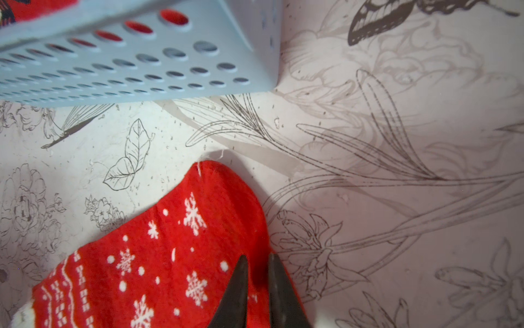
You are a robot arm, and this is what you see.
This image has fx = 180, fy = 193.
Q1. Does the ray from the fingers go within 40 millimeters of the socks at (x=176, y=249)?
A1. no

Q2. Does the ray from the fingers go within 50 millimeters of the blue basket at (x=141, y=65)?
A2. no

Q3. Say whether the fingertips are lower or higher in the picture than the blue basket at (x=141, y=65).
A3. lower

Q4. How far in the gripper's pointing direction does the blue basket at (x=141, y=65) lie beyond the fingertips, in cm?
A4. 3 centimeters

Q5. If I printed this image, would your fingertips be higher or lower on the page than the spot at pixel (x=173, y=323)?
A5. higher

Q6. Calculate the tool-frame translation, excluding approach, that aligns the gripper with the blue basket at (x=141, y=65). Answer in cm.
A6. left: 5 centimeters, up: 9 centimeters

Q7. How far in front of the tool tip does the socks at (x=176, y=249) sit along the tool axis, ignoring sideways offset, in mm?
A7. 19 millimeters

